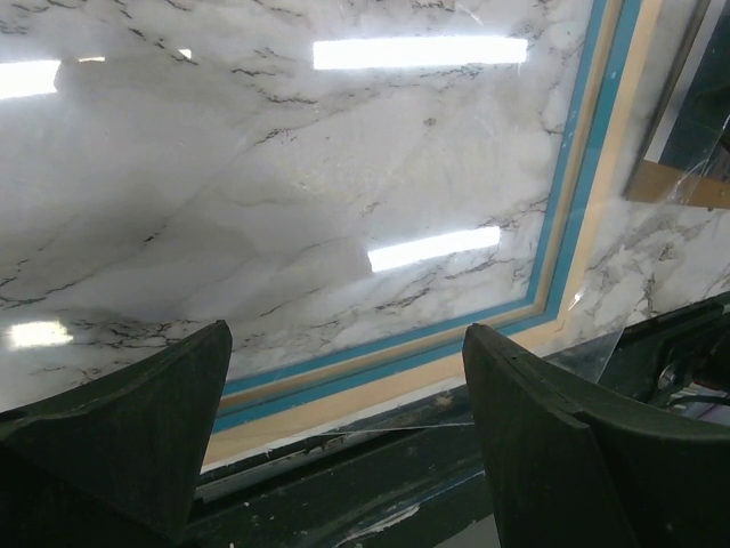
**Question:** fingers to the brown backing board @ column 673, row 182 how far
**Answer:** Around 10.2 inches to the brown backing board @ column 673, row 182.

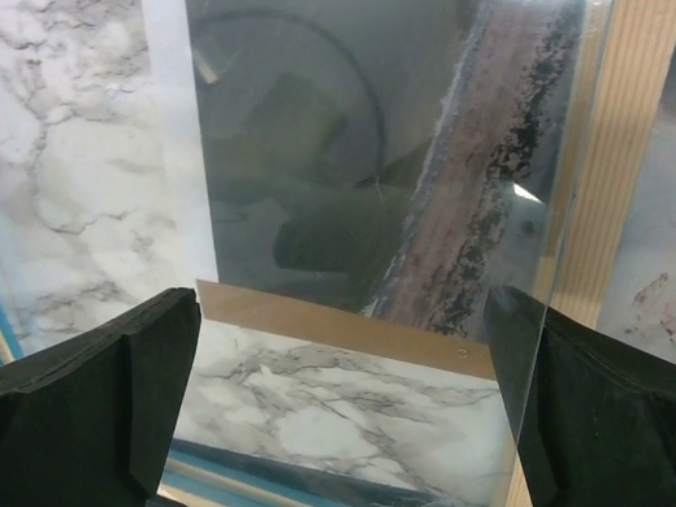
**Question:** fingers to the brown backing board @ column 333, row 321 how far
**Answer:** Around 2.8 inches to the brown backing board @ column 333, row 321.

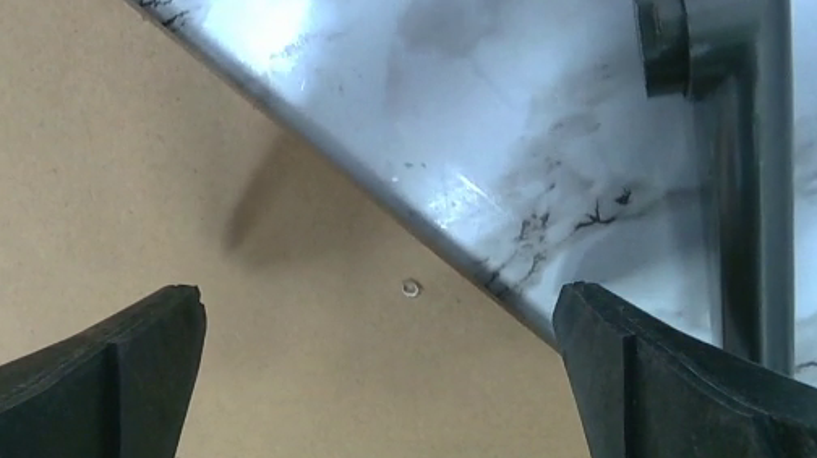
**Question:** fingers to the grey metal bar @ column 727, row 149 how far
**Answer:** Around 3.1 inches to the grey metal bar @ column 727, row 149.

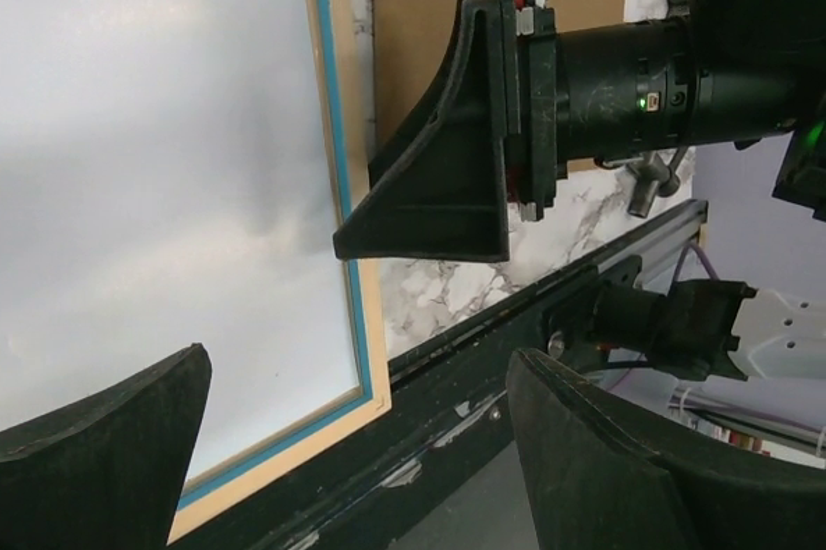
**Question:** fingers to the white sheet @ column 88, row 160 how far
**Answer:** Around 6.0 inches to the white sheet @ column 88, row 160.

